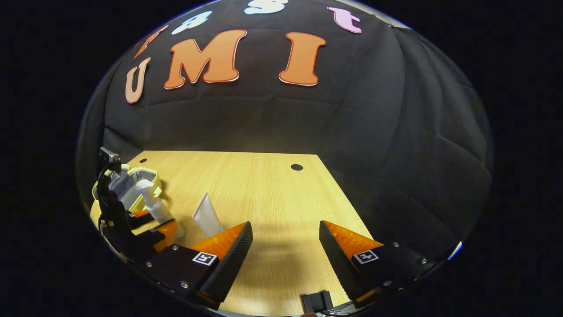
Operator: Compare the table @ x=264, y=193 with the spot at x=237, y=140: which one is closer to the camera?
Robot: The table @ x=264, y=193 and the spot at x=237, y=140 differ in depth, and the closer of them is the table @ x=264, y=193.
Operator: Who's closer to the camera, the spot at x=391, y=105 or the spot at x=375, y=219?
Robot: When the spot at x=391, y=105 and the spot at x=375, y=219 are compared by distance to the camera, the closer is the spot at x=391, y=105.
Operator: Calculate the distance from the table @ x=264, y=193 to the spot at x=348, y=222. Report lengths in cm.
Robot: The spot at x=348, y=222 lies at a distance from the table @ x=264, y=193 of about 28.5 cm.
